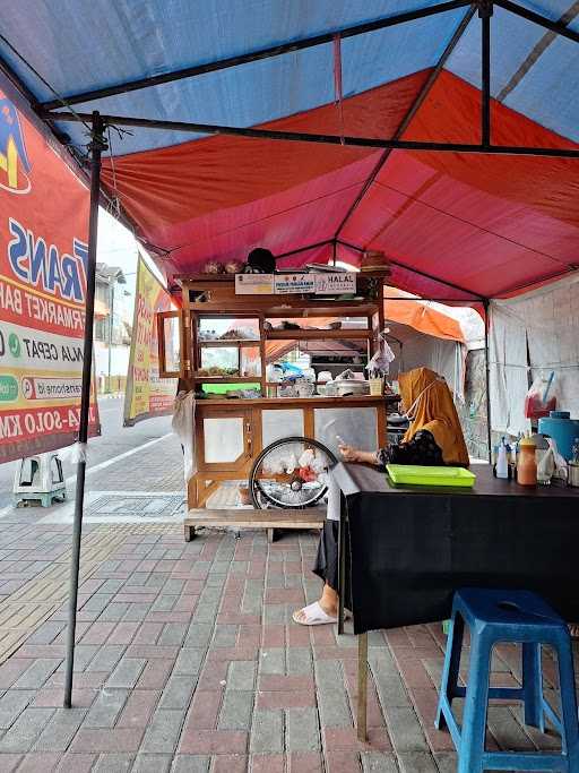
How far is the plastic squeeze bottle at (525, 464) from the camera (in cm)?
225.0
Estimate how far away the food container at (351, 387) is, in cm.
484.0
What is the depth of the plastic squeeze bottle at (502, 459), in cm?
242.0
